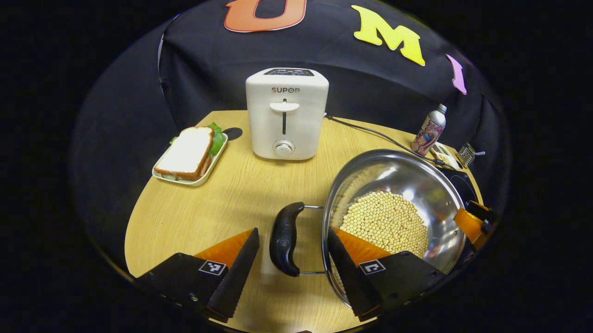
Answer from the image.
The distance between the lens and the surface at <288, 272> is 8.7 centimetres.
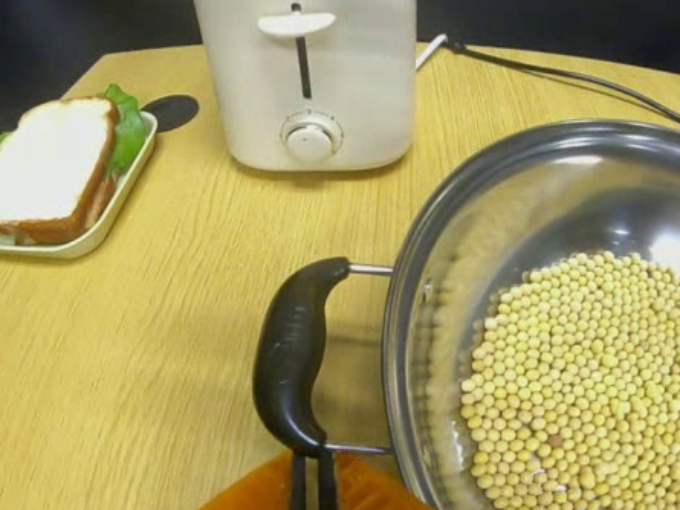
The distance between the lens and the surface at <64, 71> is 50.8 centimetres.
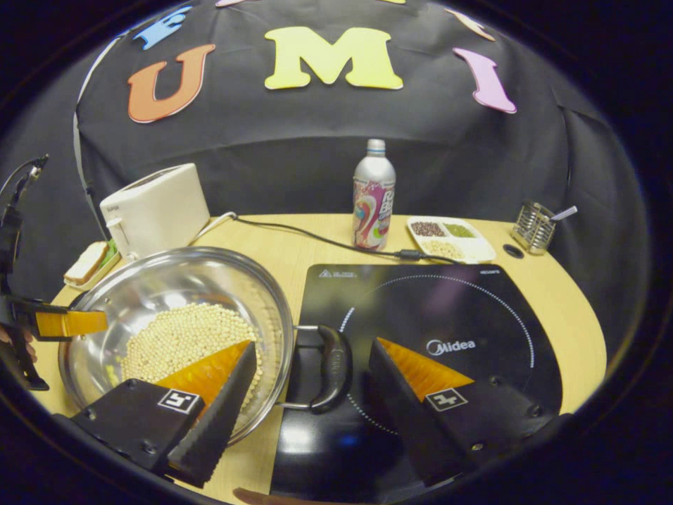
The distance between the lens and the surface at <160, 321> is 20.2 centimetres.
